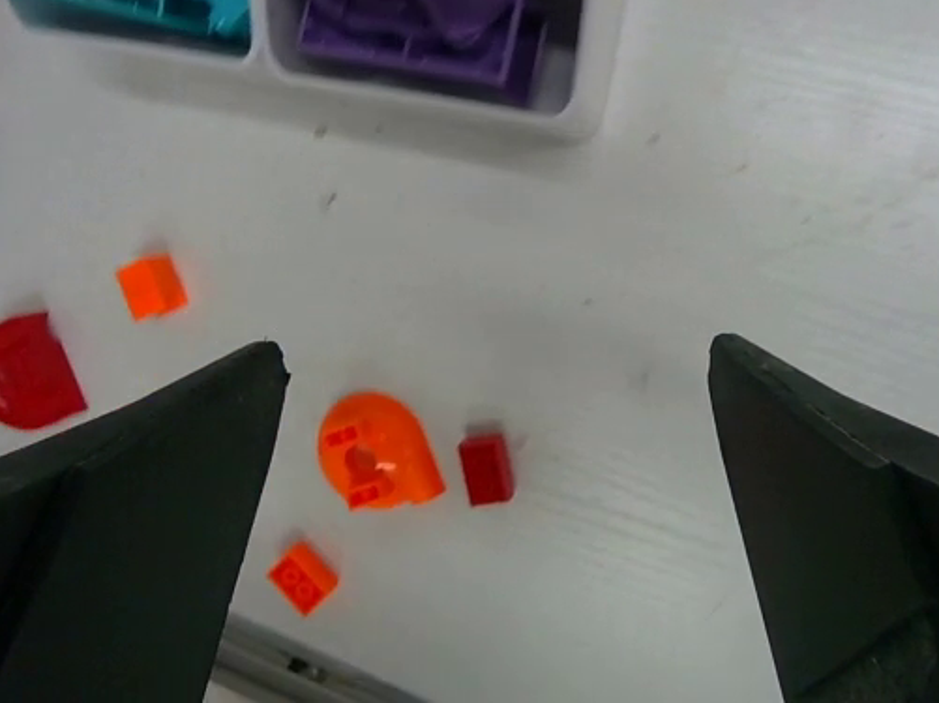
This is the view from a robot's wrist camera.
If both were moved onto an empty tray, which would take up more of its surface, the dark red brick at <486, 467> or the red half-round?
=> the red half-round
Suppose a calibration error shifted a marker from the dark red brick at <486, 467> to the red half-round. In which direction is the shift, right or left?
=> left
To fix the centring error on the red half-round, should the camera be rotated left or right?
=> left
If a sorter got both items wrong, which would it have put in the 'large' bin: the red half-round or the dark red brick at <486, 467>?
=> the dark red brick
